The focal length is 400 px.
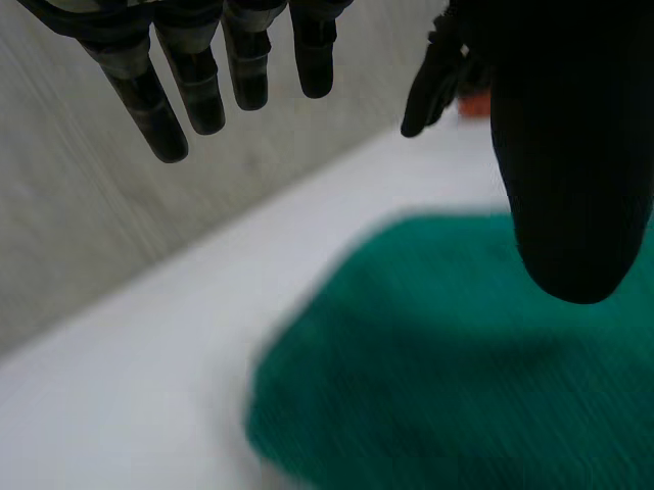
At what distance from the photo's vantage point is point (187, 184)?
62.3 centimetres

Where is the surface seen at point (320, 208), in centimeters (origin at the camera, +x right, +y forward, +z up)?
(-1.0, 53.6, 5.3)

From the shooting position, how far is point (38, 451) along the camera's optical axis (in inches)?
12.89

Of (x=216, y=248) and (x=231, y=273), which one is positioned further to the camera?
(x=216, y=248)

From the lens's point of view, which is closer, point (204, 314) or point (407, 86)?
point (204, 314)

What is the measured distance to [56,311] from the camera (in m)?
0.55

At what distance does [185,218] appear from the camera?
62.8 cm

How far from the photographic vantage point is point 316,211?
1.749 feet

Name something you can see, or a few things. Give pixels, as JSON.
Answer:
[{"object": "towel", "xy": [459, 366]}]

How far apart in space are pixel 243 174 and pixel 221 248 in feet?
0.54

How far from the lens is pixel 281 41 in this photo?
67.8 cm

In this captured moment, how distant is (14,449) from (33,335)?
0.781 ft

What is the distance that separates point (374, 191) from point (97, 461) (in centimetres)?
38.5

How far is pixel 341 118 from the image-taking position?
0.76 m

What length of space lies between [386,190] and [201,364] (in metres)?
0.29

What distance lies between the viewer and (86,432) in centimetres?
32.1

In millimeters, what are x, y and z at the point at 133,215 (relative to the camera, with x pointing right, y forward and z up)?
(-286, 586, 48)

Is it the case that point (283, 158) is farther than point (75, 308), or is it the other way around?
point (283, 158)
